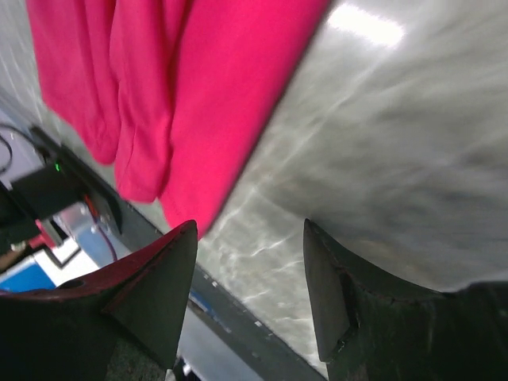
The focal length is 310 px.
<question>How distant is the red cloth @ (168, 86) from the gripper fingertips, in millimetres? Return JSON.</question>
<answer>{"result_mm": 81}</answer>
